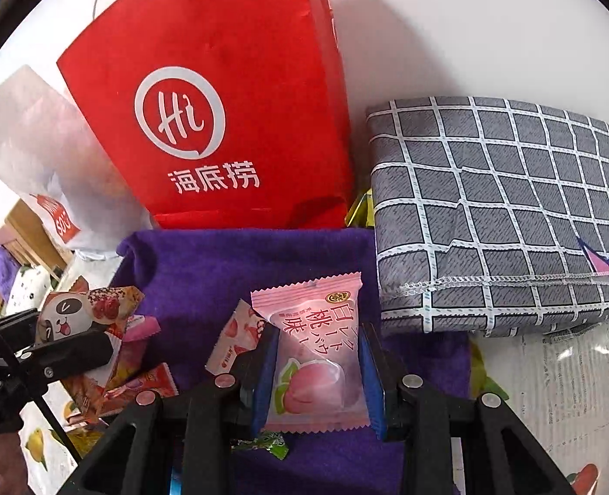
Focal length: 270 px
(1) So how far away from us is point [418, 90] in this picture, in centimetres? Tell me briefly.
Solution: 22.7 cm, roughly.
(2) Please compare point [415, 264] and point [130, 300] and say which is nearer to the camera. Tell me briefly.
Solution: Pretty sure it's point [130, 300].
(3) Which is closer: point [509, 354], point [416, 89]? Tell me briefly.
Solution: Pretty sure it's point [509, 354].
(4) Find out if point [268, 275] is farther than 50 cm from the camera
Yes or no?
Solution: No
(5) does point [117, 302] sit further than 30 cm away from the lens
Yes or no?
Solution: No
(6) Find the distance between point [416, 89] and point [130, 300]. Give it in centimetres. Tell me briefly.
Solution: Straight line: 30.6 cm.
(7) Measure how far point [268, 275] and point [509, 354] are from each other. Give it in centimetres. Tell me briefly.
Solution: Around 21.8 cm, point to point.
